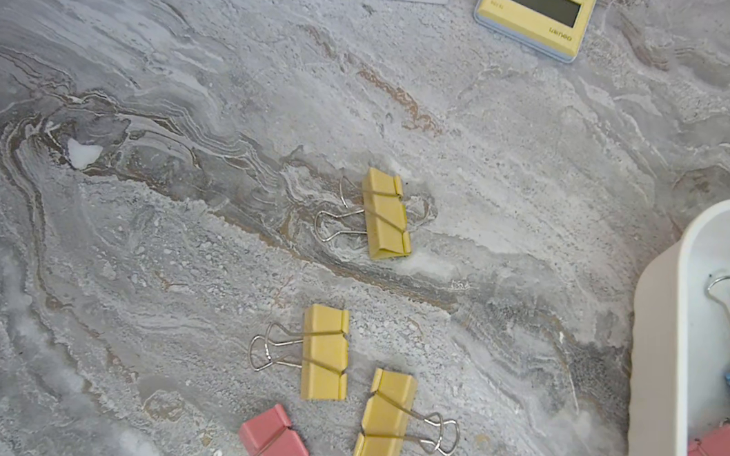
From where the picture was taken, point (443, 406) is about 26.4 cm away.
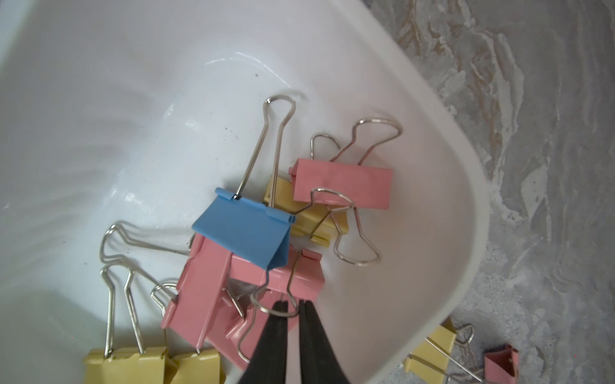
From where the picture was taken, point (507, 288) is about 17.3 cm away.
